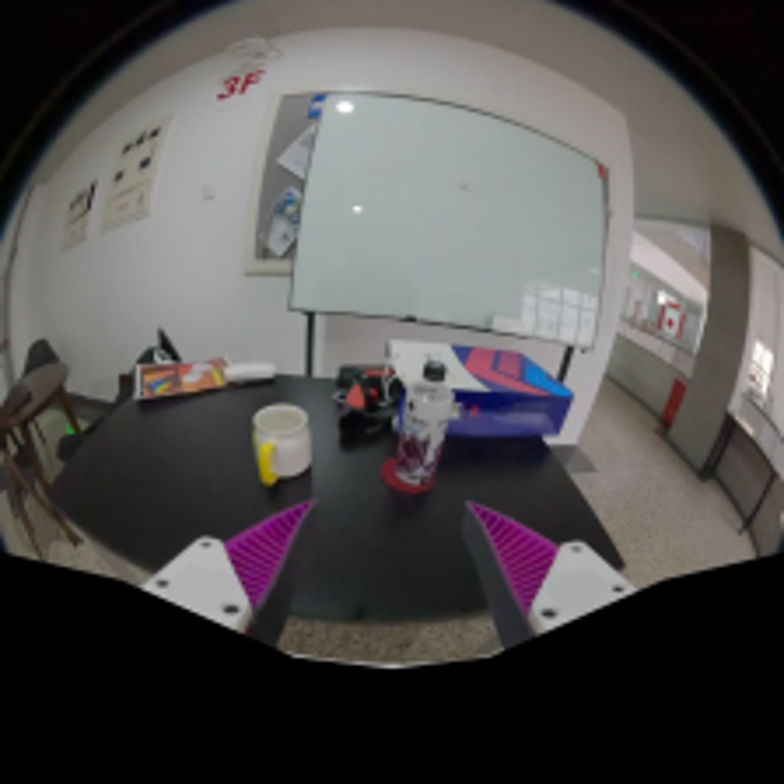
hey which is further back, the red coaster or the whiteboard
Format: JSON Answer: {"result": "whiteboard"}
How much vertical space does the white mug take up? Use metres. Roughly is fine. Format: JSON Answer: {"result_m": 0.09}
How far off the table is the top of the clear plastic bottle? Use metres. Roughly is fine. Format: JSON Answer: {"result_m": 0.18}
